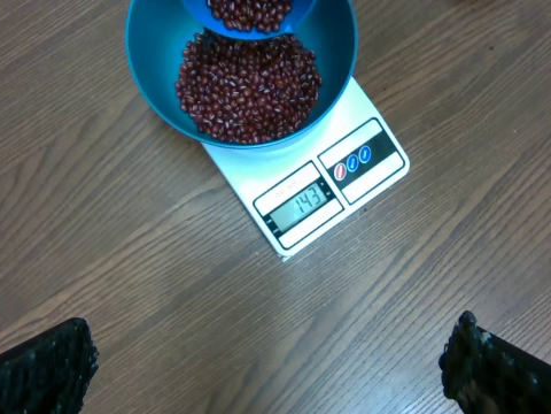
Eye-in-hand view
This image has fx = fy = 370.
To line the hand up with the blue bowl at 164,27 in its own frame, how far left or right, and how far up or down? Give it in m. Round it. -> In gripper coordinates, pointing the fingers straight at the blue bowl at 164,27 calls for a shift of 0.09 meters to the left and 0.07 meters up.
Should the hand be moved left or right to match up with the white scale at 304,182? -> Easy: right.
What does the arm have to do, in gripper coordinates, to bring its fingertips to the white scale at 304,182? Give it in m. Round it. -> Shift 0.03 meters to the right, 0.06 meters down and 0.25 meters forward.
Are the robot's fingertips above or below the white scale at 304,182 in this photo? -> The robot's fingertips appear below the white scale at 304,182 in the photo.
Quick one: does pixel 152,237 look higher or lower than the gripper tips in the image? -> Pixel 152,237 is higher in the image.
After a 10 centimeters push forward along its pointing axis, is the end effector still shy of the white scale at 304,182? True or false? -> True.
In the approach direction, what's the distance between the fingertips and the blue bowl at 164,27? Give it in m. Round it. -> Around 0.27 meters forward.
